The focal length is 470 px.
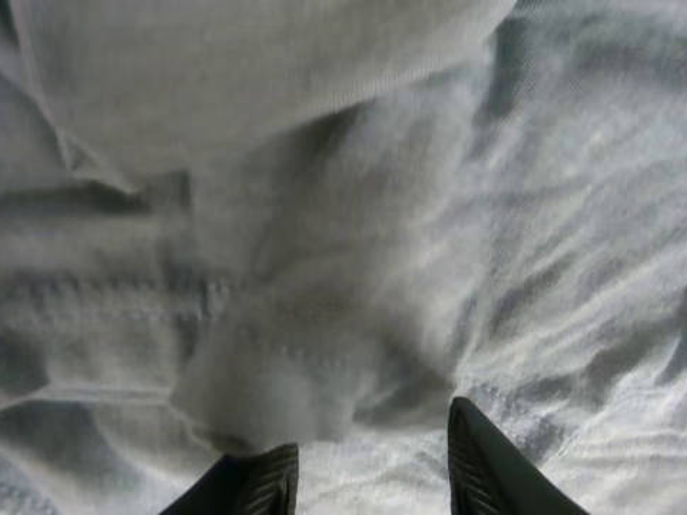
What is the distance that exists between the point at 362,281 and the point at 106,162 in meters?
0.04

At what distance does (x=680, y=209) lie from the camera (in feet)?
0.31

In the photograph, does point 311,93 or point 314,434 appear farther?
point 314,434

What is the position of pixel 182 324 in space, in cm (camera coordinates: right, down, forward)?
(-2.9, 1.2, 8.7)

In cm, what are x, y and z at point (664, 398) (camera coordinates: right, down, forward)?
(8.1, 3.6, 11.1)

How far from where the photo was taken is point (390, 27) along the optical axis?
0.07 meters

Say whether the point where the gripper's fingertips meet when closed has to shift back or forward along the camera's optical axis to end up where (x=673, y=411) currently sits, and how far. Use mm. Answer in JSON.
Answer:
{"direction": "forward", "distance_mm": 18}

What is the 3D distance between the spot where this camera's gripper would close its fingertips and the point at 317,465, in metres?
0.02

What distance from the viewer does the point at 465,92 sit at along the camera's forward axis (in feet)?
0.25

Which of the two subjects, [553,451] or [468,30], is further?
[553,451]

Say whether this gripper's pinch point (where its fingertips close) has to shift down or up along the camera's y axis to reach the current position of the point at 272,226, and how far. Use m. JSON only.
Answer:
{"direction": "up", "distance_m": 0.039}

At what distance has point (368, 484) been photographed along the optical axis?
106 mm

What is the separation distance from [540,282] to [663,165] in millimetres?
35

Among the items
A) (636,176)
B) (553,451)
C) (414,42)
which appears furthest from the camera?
(553,451)

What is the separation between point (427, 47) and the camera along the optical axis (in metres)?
0.07

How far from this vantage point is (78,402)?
90 millimetres

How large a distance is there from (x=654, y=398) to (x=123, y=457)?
0.404 feet

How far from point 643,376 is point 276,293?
0.300ft

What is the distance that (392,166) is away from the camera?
0.08 meters

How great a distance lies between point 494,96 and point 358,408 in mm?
65

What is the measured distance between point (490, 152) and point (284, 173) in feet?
0.12

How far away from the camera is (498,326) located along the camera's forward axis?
9.7 cm

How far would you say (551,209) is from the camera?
9.0cm

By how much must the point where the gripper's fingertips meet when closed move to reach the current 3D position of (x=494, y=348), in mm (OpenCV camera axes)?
(27, -14, 4)

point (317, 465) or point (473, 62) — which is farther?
point (317, 465)

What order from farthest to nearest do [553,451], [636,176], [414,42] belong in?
[553,451] → [636,176] → [414,42]

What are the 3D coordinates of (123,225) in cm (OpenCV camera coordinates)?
(-3.6, -0.5, 8.0)
